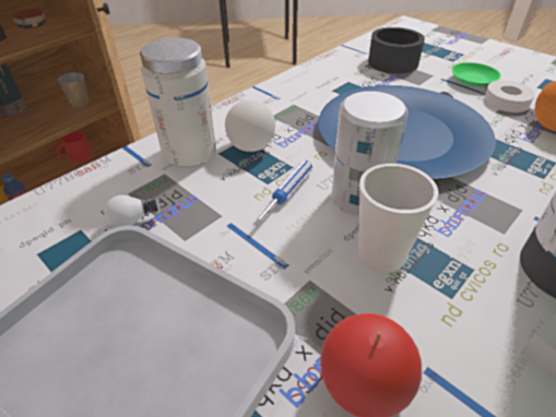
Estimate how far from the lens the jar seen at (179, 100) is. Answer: 46.4 cm
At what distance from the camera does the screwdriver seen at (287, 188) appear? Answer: 47.5 cm
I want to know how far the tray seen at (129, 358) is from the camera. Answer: 34.1 cm
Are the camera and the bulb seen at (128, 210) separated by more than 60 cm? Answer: nope
